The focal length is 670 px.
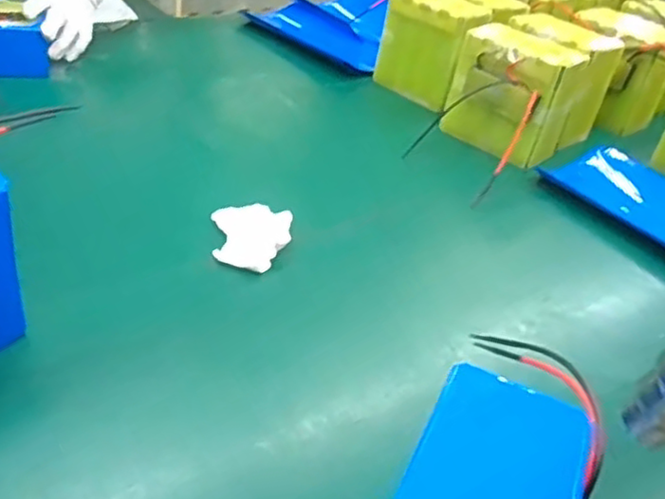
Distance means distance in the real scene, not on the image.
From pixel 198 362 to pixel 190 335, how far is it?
1.22 inches

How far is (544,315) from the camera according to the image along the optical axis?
0.68m

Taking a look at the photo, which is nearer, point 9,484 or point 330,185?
point 9,484

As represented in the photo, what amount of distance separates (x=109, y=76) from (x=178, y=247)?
0.51 meters

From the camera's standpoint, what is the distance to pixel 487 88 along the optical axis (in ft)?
2.90

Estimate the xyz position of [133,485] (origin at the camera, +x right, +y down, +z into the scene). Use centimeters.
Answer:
(-13.7, 16.1, 44.7)

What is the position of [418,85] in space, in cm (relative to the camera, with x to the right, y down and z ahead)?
(12.8, -25.1, 104.6)

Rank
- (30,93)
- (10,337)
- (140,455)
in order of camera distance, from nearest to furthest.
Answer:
(140,455) → (10,337) → (30,93)

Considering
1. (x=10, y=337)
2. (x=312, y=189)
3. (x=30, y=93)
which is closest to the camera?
(x=10, y=337)

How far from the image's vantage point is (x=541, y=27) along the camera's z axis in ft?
3.10

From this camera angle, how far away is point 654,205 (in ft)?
2.83

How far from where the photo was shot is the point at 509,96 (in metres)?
0.87

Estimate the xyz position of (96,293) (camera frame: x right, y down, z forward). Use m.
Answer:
(-0.219, 0.041, 0.598)

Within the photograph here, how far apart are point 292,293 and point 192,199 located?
0.716 ft

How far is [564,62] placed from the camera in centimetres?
85.0

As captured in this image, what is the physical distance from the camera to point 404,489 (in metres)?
0.32

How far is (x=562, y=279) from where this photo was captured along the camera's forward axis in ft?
2.37

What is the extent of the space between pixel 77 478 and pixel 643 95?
36.33 inches

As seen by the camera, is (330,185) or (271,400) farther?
(330,185)

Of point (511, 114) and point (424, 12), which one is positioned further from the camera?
point (424, 12)

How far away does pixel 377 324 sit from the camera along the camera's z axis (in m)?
0.62

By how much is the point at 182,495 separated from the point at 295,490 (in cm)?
7.7

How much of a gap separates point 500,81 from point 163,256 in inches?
19.06
